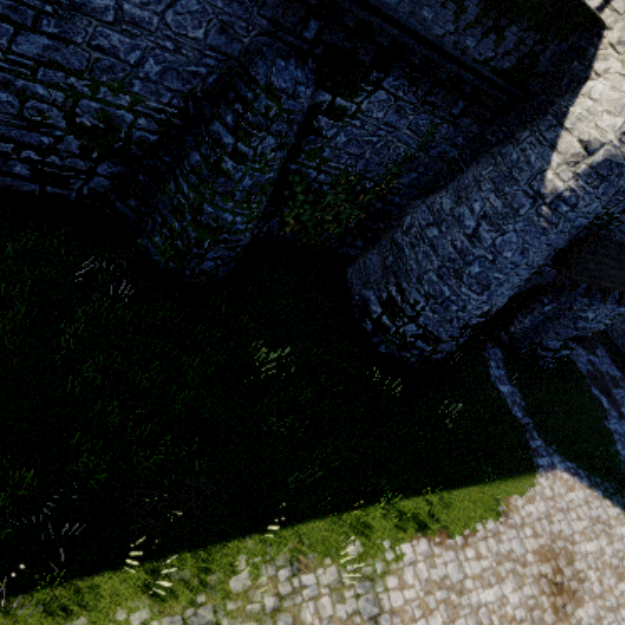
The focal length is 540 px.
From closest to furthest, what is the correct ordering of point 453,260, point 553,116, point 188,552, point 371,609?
point 188,552
point 371,609
point 553,116
point 453,260

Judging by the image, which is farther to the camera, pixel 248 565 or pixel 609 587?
pixel 609 587

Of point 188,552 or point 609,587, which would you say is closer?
point 188,552

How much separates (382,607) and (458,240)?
28.9 ft

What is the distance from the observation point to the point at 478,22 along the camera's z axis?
10961 millimetres

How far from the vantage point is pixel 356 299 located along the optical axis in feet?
56.3

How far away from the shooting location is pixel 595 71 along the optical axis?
12.0 meters

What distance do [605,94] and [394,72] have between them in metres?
5.05

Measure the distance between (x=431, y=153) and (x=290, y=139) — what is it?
4979mm

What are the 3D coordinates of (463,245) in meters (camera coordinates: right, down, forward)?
(4.16, -1.88, 14.18)

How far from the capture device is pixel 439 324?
1580 cm

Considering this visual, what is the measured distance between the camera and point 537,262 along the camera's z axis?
14.0 meters

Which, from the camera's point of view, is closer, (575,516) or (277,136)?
(277,136)

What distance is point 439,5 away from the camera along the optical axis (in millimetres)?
10400

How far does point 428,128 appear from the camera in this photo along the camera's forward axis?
46.5ft

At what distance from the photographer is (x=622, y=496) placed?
1981cm

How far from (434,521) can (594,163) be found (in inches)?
380

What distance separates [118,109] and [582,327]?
18084 millimetres

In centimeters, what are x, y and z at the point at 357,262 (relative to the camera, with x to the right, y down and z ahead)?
(158, -177, 1779)

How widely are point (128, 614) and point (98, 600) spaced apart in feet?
1.71

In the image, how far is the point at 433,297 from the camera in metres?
15.3

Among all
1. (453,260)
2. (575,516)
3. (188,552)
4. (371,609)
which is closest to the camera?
(188,552)

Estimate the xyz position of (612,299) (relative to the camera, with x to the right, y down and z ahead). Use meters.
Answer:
(11.48, -0.56, 19.40)
